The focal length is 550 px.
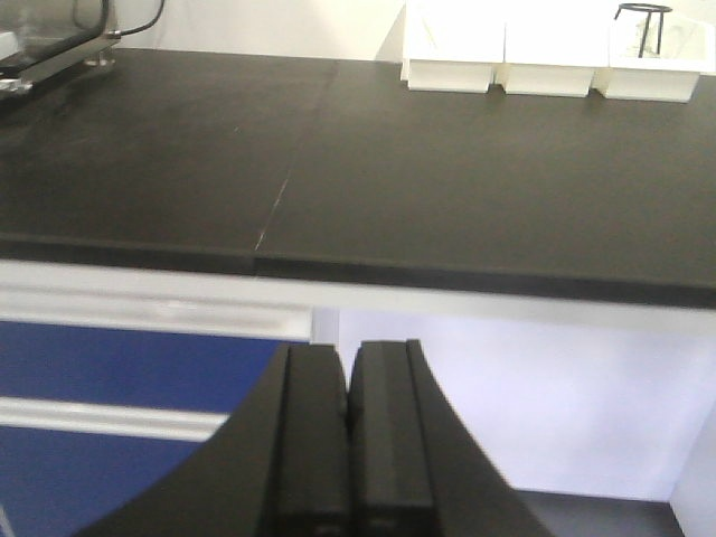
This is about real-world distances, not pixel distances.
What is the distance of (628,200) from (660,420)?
0.589 m

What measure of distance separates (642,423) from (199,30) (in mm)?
1112

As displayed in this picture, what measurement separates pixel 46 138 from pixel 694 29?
99.2 cm

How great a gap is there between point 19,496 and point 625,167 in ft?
2.686

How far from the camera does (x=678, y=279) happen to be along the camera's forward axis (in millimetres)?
450

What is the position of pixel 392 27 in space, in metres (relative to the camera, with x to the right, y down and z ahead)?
(0.087, -0.422, 1.083)

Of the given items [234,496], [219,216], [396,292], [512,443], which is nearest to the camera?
[234,496]

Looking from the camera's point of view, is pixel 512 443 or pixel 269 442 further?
pixel 512 443

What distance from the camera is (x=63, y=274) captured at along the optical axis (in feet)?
1.616

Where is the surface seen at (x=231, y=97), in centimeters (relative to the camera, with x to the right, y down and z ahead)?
(-17.5, -22.1, 83.9)

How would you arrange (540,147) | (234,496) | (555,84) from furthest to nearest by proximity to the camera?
1. (555,84)
2. (540,147)
3. (234,496)

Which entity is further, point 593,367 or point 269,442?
point 593,367

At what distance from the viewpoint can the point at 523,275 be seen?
1.472ft

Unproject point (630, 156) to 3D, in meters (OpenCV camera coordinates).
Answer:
(0.350, -0.109, 0.692)

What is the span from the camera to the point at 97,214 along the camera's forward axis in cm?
51.2

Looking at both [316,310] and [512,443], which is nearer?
[316,310]

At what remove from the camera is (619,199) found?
577 millimetres

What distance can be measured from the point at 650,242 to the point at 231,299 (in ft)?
1.245

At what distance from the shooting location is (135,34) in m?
1.130

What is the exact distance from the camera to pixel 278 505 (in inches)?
3.08

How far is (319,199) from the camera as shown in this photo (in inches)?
21.67

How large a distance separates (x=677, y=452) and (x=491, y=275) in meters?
0.812

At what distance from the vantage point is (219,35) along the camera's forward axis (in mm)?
1121
